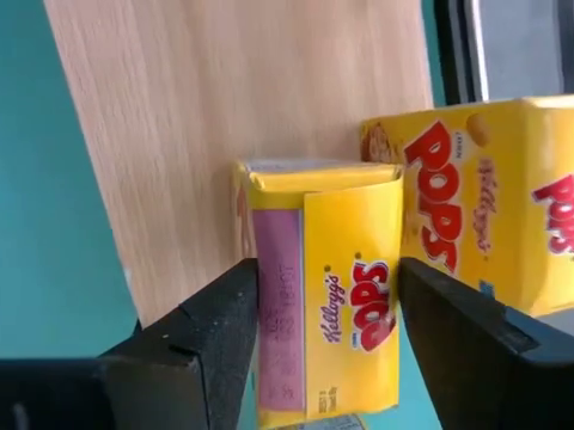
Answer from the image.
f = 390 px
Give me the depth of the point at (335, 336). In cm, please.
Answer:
10.1
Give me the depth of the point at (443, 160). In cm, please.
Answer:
15.0
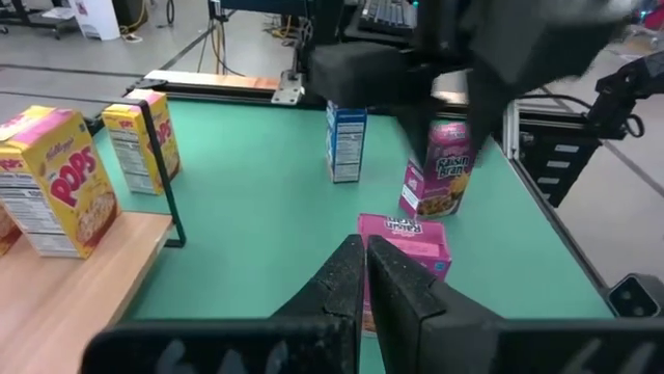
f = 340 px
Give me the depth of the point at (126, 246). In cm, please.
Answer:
33.1
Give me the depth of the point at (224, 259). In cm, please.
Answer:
38.4
